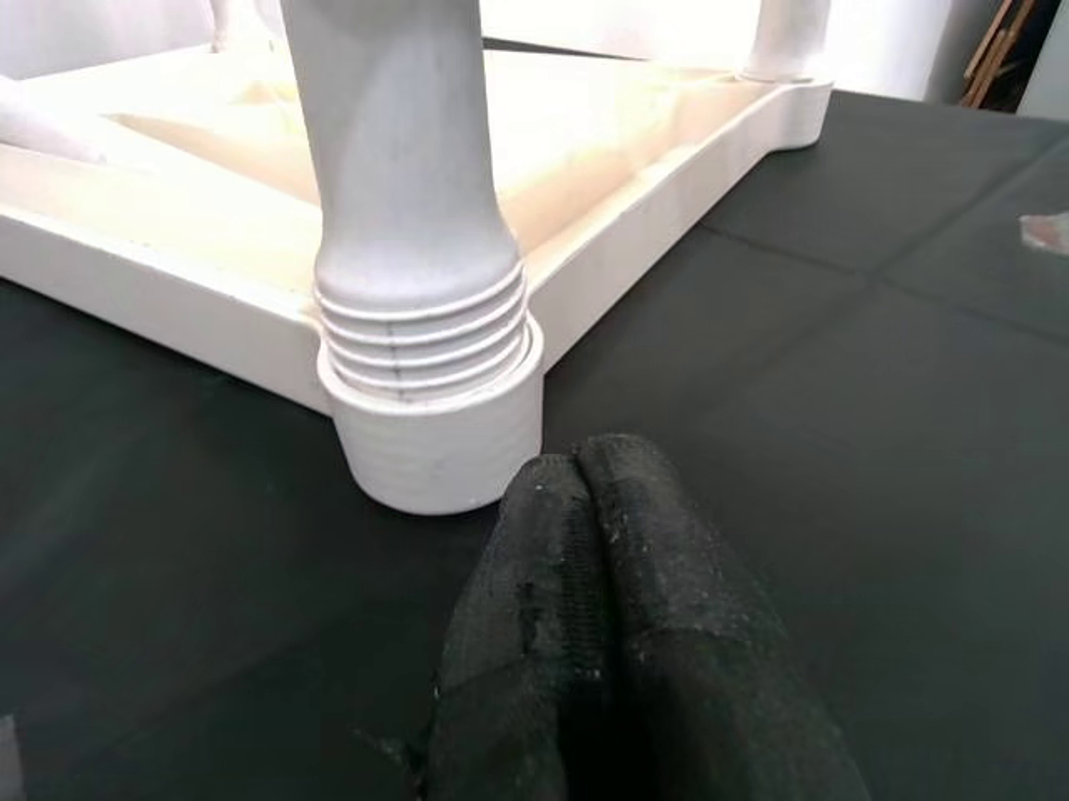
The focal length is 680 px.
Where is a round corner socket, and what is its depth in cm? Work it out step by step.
Pixel: (428, 458)
Edges: (340, 434), (542, 407)
Apparent size = sqrt((542 - 340)**2 + (434 - 407)**2) = 204 px
Real size ~ 4.8 cm
Distance = focal length * real size / apparent size = 680 * 4.8 / 204 = 16.0 cm
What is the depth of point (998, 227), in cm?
31.7
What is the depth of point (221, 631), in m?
0.15
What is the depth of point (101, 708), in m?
0.14
